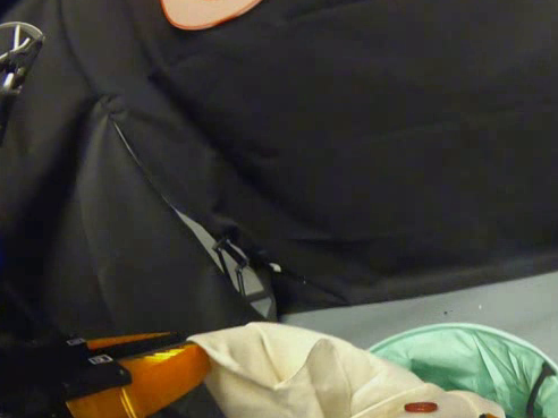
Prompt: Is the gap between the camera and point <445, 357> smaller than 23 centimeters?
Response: Nope

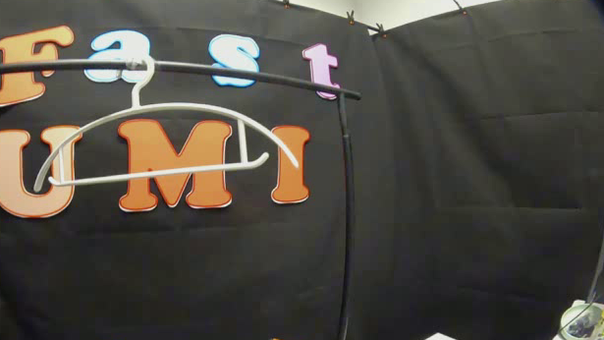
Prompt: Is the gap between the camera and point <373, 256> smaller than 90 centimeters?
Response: Nope

